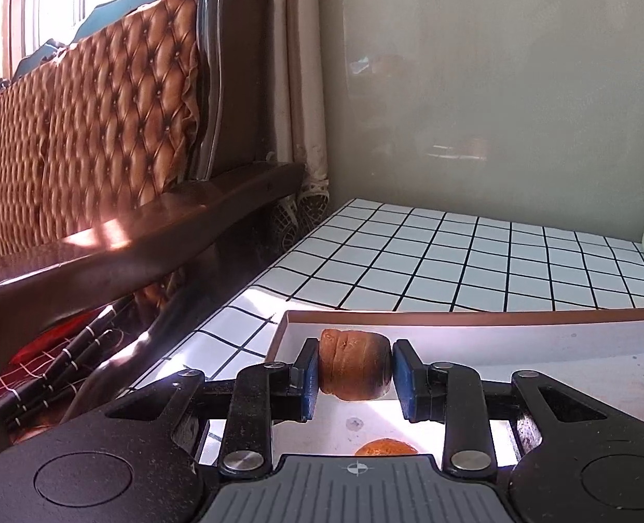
depth of point (397, 336)
(Unit: m)
Answer:
The image puts point (397, 336) at a depth of 0.253 metres.
Does point (509, 236) or point (256, 443) sit farther from the camera?
Answer:
Ranking point (509, 236) and point (256, 443) by depth, the farther comes out as point (509, 236).
At what distance from the camera does point (234, 360) appear? (Unit: m)
Answer:
The range from the camera to point (234, 360) is 0.284 metres.
Between point (356, 235) and point (397, 336), what's the distance? (Unit: m)
Answer:
The distance separating point (356, 235) and point (397, 336) is roughly 0.239 metres.
Could you estimate how far point (356, 235) is from the camera? (Unit: m)
Answer:
The distance between the lens and point (356, 235) is 0.478 metres.
